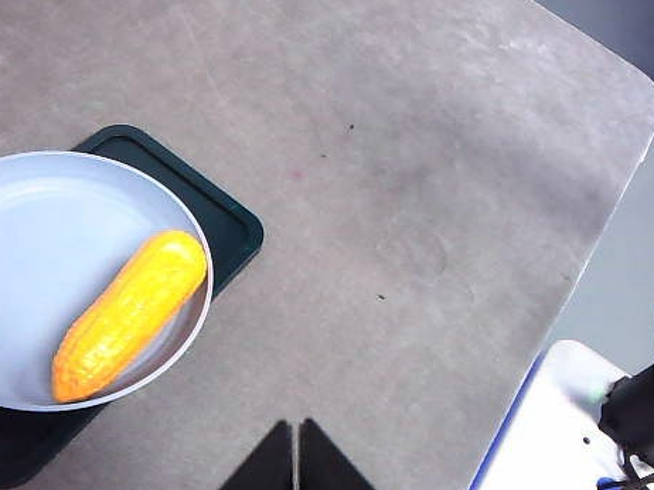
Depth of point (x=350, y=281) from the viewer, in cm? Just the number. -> 52.4
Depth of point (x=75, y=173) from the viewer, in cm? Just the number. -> 48.2
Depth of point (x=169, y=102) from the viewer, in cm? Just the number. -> 57.8
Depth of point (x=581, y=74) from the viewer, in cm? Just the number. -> 79.7
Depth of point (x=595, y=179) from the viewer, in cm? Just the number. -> 69.2
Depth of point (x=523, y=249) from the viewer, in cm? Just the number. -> 60.2
